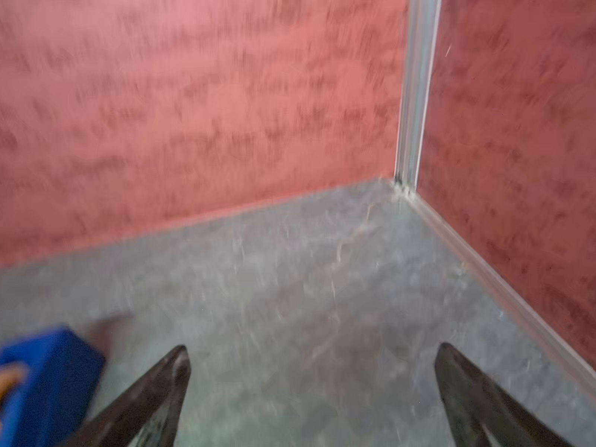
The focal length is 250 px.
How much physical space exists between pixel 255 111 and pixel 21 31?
29.2 cm

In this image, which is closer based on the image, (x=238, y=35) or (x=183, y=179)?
(x=238, y=35)

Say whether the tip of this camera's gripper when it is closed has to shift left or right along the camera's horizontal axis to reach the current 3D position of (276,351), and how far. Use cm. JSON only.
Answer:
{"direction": "left", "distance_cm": 2.7}

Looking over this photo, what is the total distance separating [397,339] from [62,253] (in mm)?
579

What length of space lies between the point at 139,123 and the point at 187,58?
0.396 ft

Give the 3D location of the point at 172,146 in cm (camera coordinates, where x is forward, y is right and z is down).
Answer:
(42.3, -20.7, -11.9)

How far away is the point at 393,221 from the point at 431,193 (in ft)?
0.390

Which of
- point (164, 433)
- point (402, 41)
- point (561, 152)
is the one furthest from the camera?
point (402, 41)

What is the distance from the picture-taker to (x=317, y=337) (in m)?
0.274

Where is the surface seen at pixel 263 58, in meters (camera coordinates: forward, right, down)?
(0.374, -0.051, -0.229)

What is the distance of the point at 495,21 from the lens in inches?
10.66

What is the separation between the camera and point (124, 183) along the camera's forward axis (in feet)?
1.460

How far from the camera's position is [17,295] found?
41.0 cm

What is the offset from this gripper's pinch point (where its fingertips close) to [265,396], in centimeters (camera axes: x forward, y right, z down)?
(14.4, -3.5, 10.3)

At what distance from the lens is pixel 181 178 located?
456mm

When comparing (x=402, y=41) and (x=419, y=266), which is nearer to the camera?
(x=419, y=266)

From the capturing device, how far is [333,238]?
38.2cm

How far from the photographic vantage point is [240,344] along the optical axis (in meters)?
0.283

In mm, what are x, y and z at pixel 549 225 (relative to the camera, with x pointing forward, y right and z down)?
(257, 271, 2)

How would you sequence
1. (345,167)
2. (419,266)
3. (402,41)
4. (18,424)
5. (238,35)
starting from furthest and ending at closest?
(345,167)
(402,41)
(238,35)
(419,266)
(18,424)

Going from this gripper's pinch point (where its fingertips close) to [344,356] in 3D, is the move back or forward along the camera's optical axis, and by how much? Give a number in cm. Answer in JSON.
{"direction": "forward", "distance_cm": 15.8}

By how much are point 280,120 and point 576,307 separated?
17.19 inches

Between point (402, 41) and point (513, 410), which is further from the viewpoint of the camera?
point (402, 41)

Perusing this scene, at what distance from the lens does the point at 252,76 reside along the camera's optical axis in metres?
0.384

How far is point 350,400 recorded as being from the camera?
0.736 ft

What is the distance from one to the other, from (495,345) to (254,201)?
1.357 feet

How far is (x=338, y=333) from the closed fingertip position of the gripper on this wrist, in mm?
191
